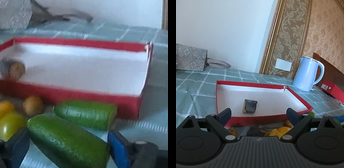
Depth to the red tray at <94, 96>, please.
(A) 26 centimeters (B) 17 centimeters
A
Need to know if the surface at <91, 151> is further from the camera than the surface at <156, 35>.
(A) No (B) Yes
A
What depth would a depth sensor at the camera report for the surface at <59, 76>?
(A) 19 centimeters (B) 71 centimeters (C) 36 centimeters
C
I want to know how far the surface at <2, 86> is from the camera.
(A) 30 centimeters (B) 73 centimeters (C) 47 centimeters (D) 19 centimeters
A
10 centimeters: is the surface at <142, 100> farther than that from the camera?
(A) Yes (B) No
A
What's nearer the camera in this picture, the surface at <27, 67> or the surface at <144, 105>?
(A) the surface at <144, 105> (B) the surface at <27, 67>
A
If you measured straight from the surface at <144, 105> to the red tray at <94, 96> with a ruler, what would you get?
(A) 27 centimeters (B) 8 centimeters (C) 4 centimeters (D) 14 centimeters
B
